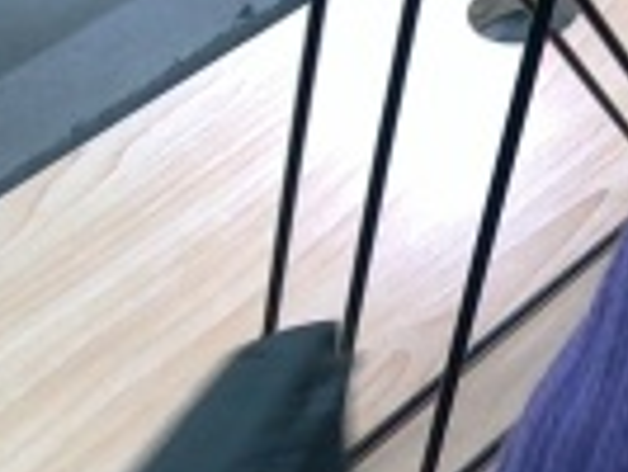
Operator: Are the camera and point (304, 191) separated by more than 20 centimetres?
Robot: yes
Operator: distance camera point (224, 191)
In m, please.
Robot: It's roughly 0.415 metres from the lens.
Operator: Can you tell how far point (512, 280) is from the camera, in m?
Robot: About 0.347 metres.
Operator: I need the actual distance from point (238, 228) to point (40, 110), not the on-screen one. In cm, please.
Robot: Close to 119.3 centimetres.
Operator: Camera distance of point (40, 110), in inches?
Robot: Somewhere near 60.3 inches.
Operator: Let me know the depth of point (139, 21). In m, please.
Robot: Approximately 1.624 metres.
